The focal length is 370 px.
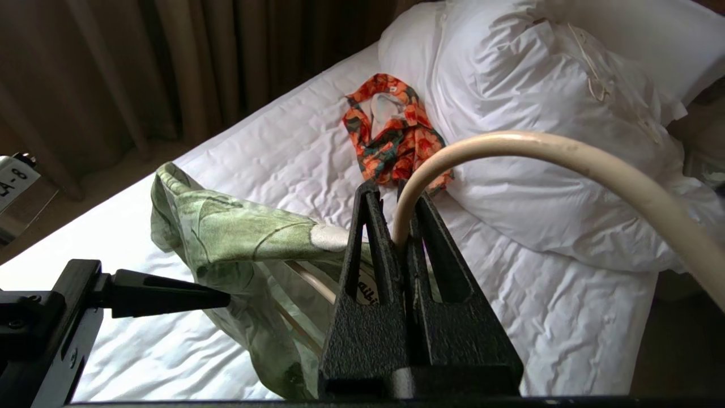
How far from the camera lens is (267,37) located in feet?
5.532

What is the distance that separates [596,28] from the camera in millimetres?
1212

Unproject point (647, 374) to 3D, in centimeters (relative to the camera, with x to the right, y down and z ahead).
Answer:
(116.7, 69.5, 149.2)

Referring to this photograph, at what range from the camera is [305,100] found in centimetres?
113.7

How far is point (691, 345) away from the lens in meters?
1.587

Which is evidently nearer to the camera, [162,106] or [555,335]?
[555,335]

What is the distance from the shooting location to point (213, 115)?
176.1 centimetres

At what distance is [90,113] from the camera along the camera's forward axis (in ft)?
5.242

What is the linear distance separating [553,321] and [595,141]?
0.434 m

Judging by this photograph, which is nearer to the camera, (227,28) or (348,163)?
(348,163)

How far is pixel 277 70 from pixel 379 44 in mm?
797

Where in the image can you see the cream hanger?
(510,142)

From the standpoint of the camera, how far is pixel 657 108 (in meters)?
1.100

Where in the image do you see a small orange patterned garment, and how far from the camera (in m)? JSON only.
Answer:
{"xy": [391, 135], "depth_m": 0.974}

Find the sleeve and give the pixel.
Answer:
[226, 232]

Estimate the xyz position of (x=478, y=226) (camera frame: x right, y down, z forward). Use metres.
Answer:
(0.306, 0.058, 0.980)

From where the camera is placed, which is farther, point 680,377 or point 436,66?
point 680,377

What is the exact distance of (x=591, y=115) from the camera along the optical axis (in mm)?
843

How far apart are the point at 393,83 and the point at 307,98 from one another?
0.887ft

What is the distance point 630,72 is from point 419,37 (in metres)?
0.617
